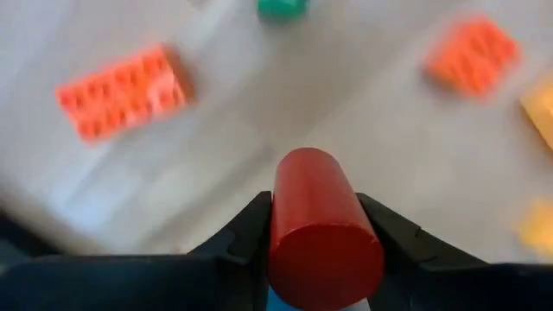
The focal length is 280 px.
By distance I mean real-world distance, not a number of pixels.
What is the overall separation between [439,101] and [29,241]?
0.293 meters

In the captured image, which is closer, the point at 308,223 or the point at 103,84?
the point at 308,223

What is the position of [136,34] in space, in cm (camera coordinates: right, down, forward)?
(-7.9, -7.0, 15.5)

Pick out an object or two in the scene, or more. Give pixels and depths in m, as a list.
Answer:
- red block (321,226): 0.065 m

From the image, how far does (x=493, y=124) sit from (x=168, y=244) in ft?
0.779

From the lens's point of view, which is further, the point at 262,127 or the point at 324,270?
the point at 262,127

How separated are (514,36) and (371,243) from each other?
0.570ft

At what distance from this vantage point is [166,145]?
179mm

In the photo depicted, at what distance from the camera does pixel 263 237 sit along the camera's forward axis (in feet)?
0.234

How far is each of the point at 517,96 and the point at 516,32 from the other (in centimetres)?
3.8

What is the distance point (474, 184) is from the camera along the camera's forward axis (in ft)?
0.635

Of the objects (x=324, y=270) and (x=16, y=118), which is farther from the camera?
(x=16, y=118)

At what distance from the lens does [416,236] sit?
0.069 metres

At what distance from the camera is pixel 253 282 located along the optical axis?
6.1 centimetres

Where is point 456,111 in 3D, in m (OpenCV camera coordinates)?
(0.112, -0.029, 0.175)

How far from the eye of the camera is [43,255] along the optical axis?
199mm

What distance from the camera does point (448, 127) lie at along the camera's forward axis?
0.585 feet

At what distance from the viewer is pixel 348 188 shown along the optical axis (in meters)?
0.089
